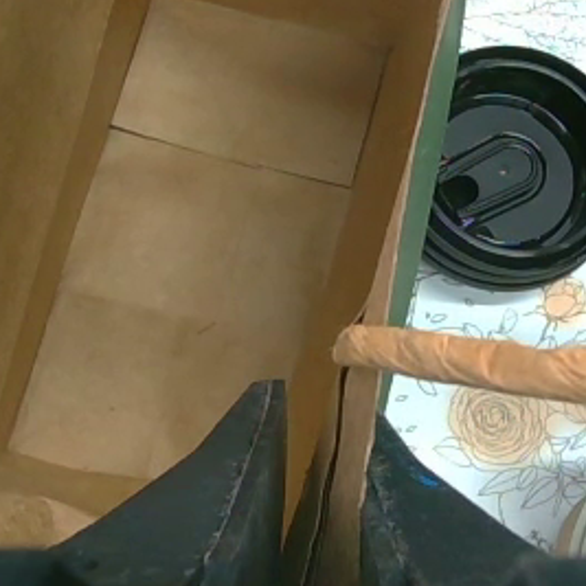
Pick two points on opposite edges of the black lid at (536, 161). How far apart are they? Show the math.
Real span ~ 9.2 cm
Opposite edges: (513, 288), (556, 57)
Span in the image = sqrt((556 - 513)**2 + (288 - 57)**2) = 235 px
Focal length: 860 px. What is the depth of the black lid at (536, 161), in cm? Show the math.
Depth = focal length * real span / span in the image = 860 * 9.2 / 235 = 33.7 cm
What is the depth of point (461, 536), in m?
0.082
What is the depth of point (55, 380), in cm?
30.4
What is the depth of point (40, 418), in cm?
30.1
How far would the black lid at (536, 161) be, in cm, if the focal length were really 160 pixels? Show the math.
Depth = focal length * real span / span in the image = 160 * 9.2 / 235 = 6.3 cm
